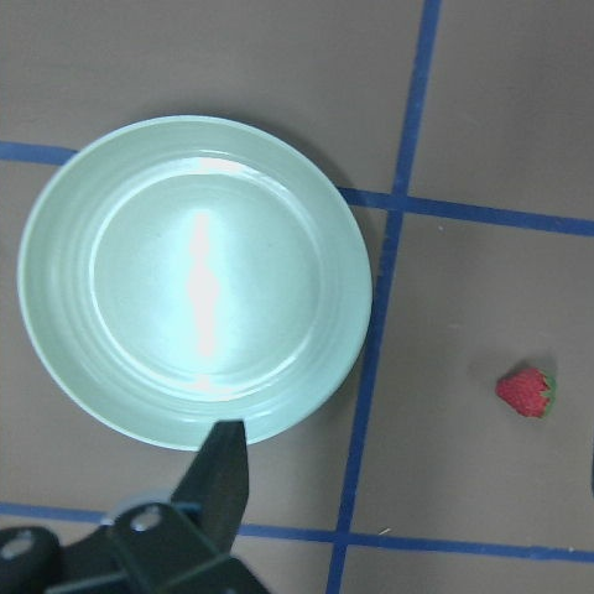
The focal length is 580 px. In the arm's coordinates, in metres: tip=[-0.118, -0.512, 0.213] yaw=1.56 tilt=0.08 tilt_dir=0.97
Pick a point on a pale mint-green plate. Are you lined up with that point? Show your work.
Pale mint-green plate: pixel (196, 291)
Spot straight below the gripper: (381, 275)
Offset right in the picture ≈ -0.112 m
Offset up in the picture ≈ -0.005 m
Picture right, in the arm's axes = (cos(yaw), sin(yaw)) = (cos(1.56), sin(1.56)) = (0.011, 1.000)
Picture up, in the arm's axes = (-sin(yaw), cos(yaw)) = (-1.000, 0.011)
Move = offset right · picture right + offset up · picture up = -0.112 · (0.011, 1.000) + (-0.005) · (-1.000, 0.011) = (0.004, -0.112) m
Target = tip + move = (-0.118, -0.512) + (0.004, -0.112) = (-0.114, -0.624) m
Distance to move = √(0.004² + (-0.112)²) = 0.112 m
Lined up (within 0.02 m)? 0.112 ≥ 0.02, so no
